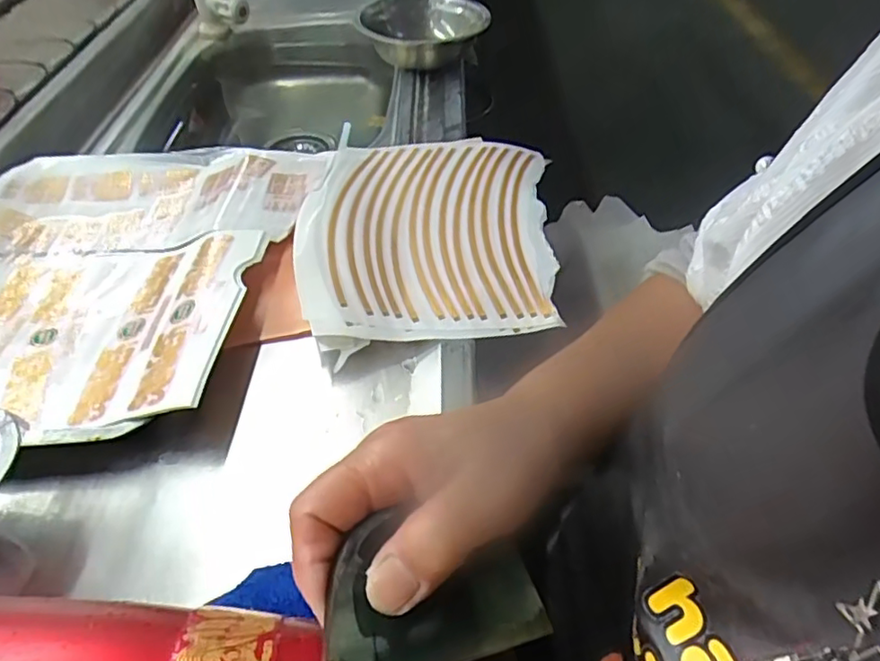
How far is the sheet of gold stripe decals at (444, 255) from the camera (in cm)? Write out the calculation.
Opposite edges: (293, 263), (558, 263)
Physical size ≈ 22.8 cm
Size in the image = 558 − 293 = 265 px
Focal length ≈ 600 px
Distance from the camera = focal length × physical size / size in the image = 600 × 22.8 / 265 = 51.6 cm
